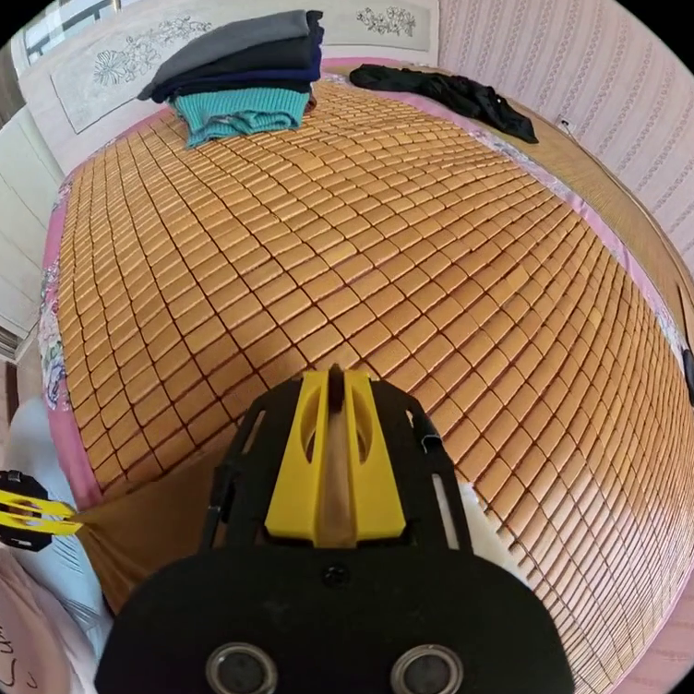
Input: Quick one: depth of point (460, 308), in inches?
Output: The camera is 9.3 in from point (460, 308).
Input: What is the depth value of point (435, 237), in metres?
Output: Roughly 0.272 m.
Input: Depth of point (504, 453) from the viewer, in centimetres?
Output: I'd estimate 18.4 cm.
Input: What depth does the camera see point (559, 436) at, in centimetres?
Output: 18.9 cm from the camera.
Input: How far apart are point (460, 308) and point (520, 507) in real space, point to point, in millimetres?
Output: Around 188 mm.
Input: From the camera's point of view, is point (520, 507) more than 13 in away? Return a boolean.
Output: false
